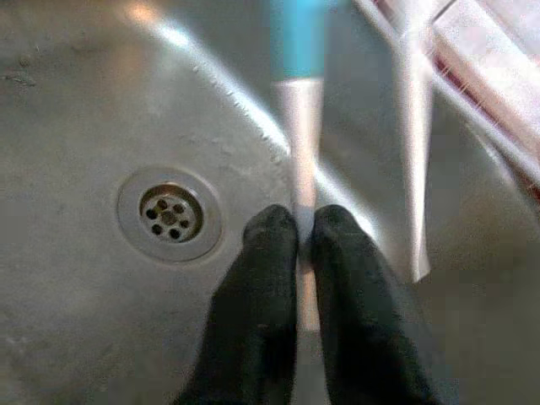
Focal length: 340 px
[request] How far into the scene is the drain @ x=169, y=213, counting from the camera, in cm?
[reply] approx. 26.9 cm
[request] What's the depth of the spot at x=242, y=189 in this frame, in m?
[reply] approx. 0.316 m
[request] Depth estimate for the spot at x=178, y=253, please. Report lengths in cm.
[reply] approx. 25.6 cm
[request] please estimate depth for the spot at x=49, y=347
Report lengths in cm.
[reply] approx. 19.5 cm
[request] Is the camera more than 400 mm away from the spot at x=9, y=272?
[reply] no
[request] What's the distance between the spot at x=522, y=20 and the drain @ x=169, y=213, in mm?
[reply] approx. 336 mm
